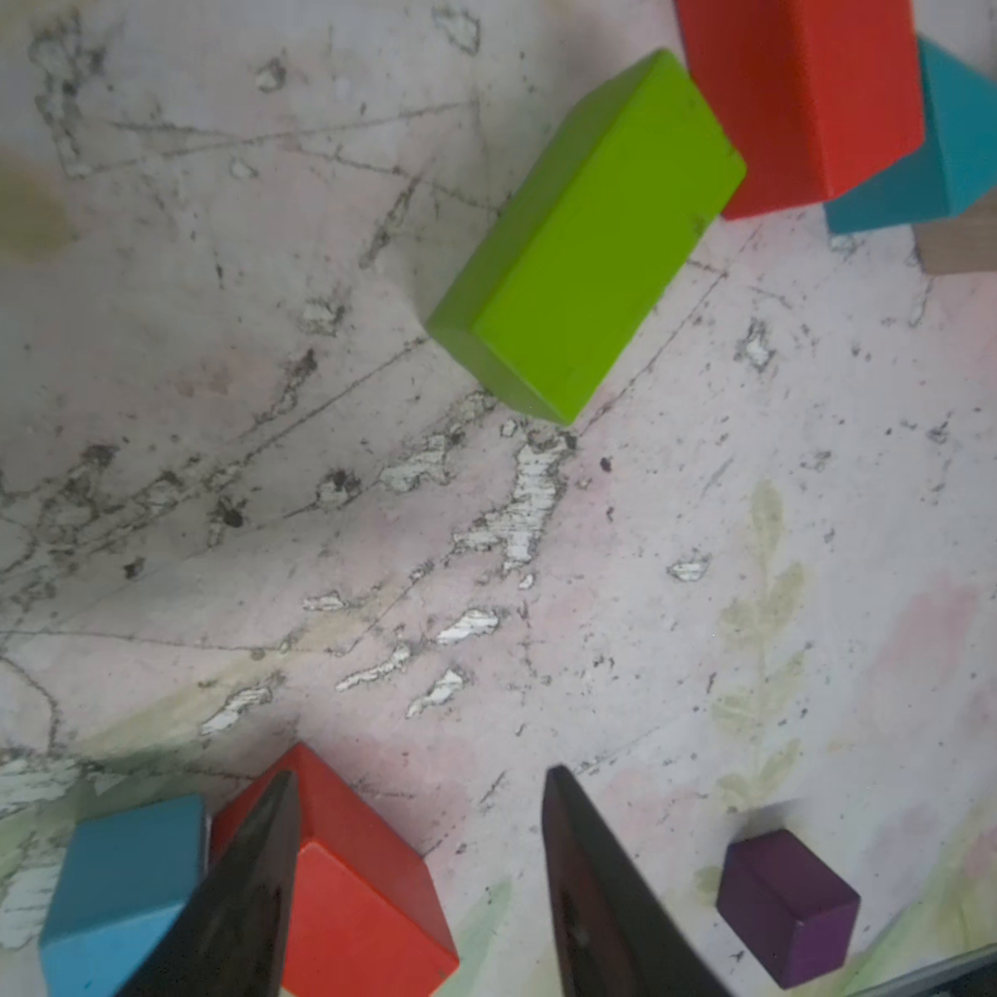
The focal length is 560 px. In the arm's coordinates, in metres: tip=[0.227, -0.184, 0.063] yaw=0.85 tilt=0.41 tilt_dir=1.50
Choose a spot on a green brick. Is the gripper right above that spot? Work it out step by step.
Green brick: at (635, 178)
Going straight down, the gripper lands at: (357, 652)
Offset right in the picture ≈ 0.050 m
Offset up in the picture ≈ 0.100 m
Picture right, in the arm's axes = (cos(yaw), sin(yaw)) = (cos(0.85), sin(0.85)) = (0.660, 0.751)
Picture up, in the arm's axes = (-sin(yaw), cos(yaw)) = (-0.751, 0.660)
Move = offset right × picture right + offset up × picture up = 0.050 × (0.660, 0.751) + 0.100 × (-0.751, 0.660) = (-0.042, 0.104) m
Goal = tip + move = (0.227, -0.184) + (-0.042, 0.104) = (0.185, -0.080) m
Length of the move = √((-0.042)² + 0.104²) = 0.112 m
Lined up (within 0.02 m)? 0.112 ≥ 0.02, so no
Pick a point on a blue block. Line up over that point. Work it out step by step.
Blue block: at (136, 857)
Going straight down, the gripper lands at: (357, 652)
Offset right in the picture ≈ -0.052 m
Offset up in the picture ≈ -0.030 m
Picture right, in the arm's axes = (cos(yaw), sin(yaw)) = (cos(0.85), sin(0.85)) = (0.660, 0.751)
Picture up, in the arm's axes = (-sin(yaw), cos(yaw)) = (-0.751, 0.660)
Move = offset right × picture right + offset up × picture up = -0.052 × (0.660, 0.751) + (-0.030) × (-0.751, 0.660) = (-0.012, -0.059) m
Goal = tip + move = (0.227, -0.184) + (-0.012, -0.059) = (0.215, -0.243) m
Length of the move = √((-0.012)² + (-0.059)²) = 0.060 m
Already lined up (within 0.02 m)? 0.060 ≥ 0.02, so no
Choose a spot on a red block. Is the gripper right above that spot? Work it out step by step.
Red block: at (369, 932)
Going straight down, the gripper lands at: (357, 652)
Offset right in the picture ≈ -0.004 m
Offset up in the picture ≈ -0.050 m
Picture right, in the arm's axes = (cos(yaw), sin(yaw)) = (cos(0.85), sin(0.85)) = (0.660, 0.751)
Picture up, in the arm's axes = (-sin(yaw), cos(yaw)) = (-0.751, 0.660)
Move = offset right × picture right + offset up × picture up = -0.004 × (0.660, 0.751) + (-0.050) × (-0.751, 0.660) = (0.035, -0.036) m
Goal = tip + move = (0.227, -0.184) + (0.035, -0.036) = (0.262, -0.220) m
Length of the move = √(0.035² + (-0.036)²) = 0.050 m
Lined up (within 0.02 m)? 0.050 ≥ 0.02, so no
